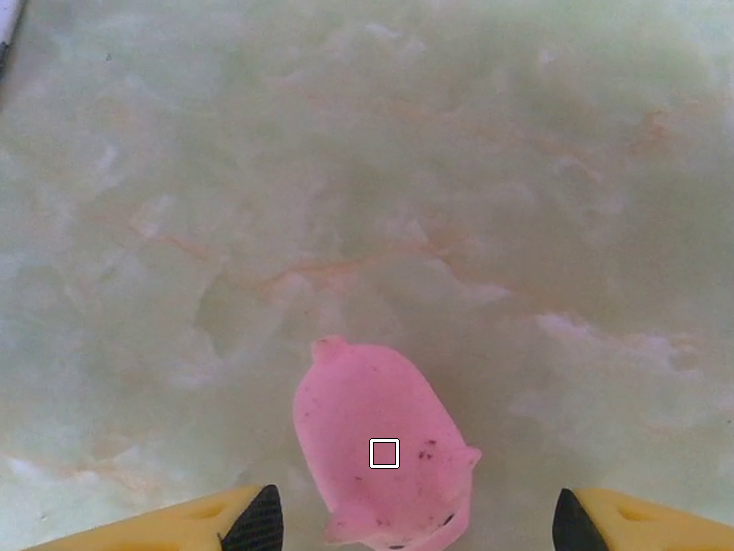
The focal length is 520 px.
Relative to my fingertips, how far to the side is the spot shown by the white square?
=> That's 0.7 centimeters to the left.
